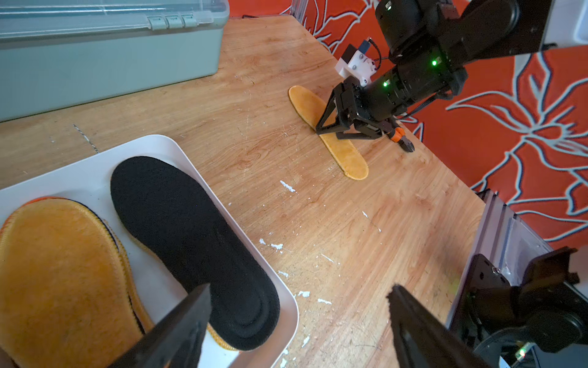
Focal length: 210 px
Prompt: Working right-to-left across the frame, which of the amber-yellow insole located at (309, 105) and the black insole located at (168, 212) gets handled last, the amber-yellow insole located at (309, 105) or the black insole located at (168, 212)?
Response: The black insole.

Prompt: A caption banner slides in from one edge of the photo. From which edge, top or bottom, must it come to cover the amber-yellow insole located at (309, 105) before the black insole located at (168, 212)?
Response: Top.

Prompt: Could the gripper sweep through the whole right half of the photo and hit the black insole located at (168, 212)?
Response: No.

